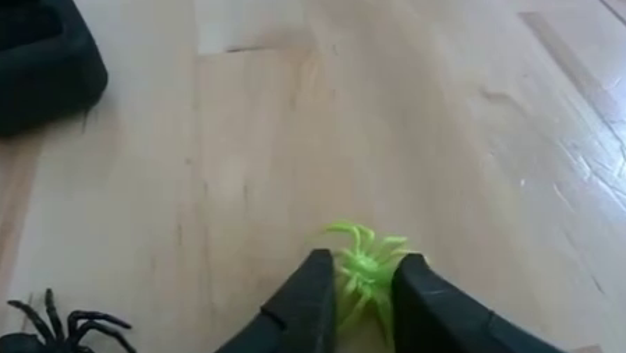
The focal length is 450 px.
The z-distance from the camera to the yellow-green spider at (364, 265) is 10.5 centimeters.
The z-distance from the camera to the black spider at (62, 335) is 9.4 centimeters.
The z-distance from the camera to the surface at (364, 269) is 10.5 centimeters.
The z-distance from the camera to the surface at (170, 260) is 10.6 centimeters.
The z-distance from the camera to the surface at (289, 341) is 6.5 centimeters.
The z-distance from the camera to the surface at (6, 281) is 10.1 centimeters.
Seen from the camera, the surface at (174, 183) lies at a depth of 12.0 centimeters.
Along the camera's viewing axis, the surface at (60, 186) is 11.8 centimeters out.
